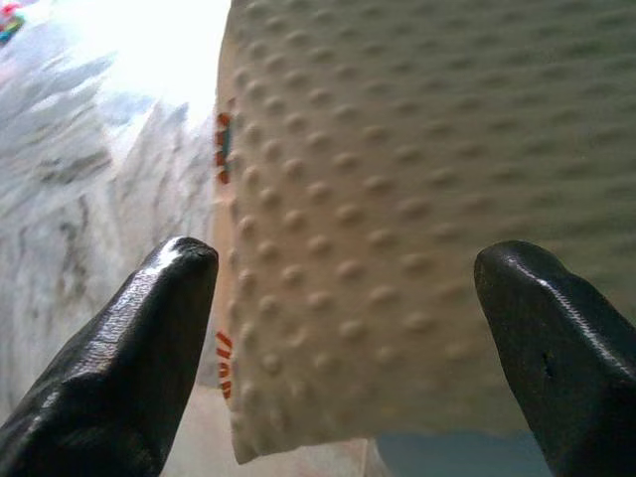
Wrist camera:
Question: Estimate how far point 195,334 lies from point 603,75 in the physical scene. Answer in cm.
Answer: It's about 18.9 cm.

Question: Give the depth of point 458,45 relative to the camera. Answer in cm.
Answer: It's 19.0 cm away.

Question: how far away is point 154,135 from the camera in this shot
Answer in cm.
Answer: 88.5 cm.

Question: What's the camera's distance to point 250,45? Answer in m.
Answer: I'd estimate 0.218 m.

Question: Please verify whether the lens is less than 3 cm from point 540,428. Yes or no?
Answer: no

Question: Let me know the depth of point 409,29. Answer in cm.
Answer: About 19.9 cm.

